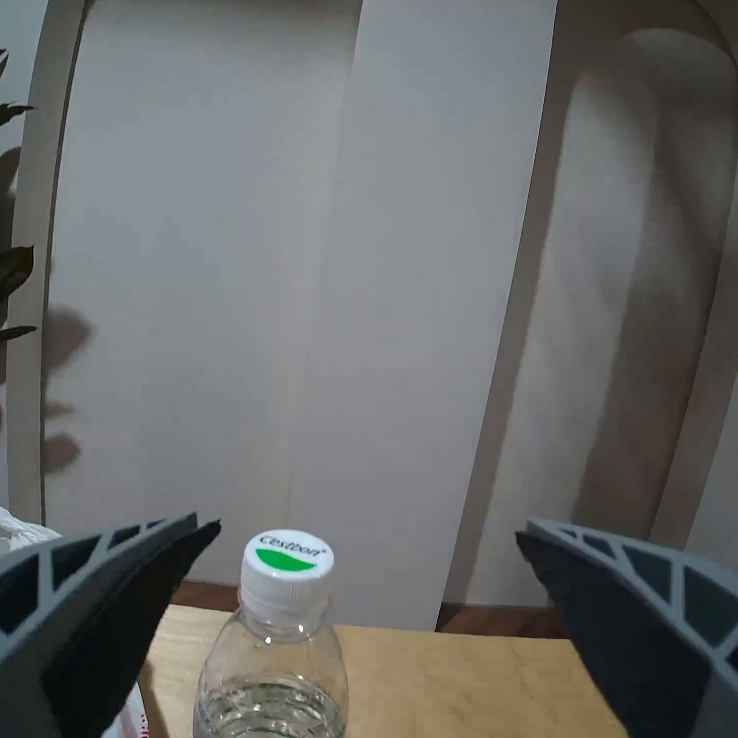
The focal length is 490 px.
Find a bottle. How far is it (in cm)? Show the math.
Location: (270, 723)
Edge pixels: (193, 707), (348, 707)
Size in pixels = 348 - 193 = 155 px
True size: about 5.7 cm
Depth = focal length * true size / size in pixels = 490 * 5.7 / 155 = 18.0 cm
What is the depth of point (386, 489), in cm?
137.6
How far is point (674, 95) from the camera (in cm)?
140.2
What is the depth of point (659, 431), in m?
1.615
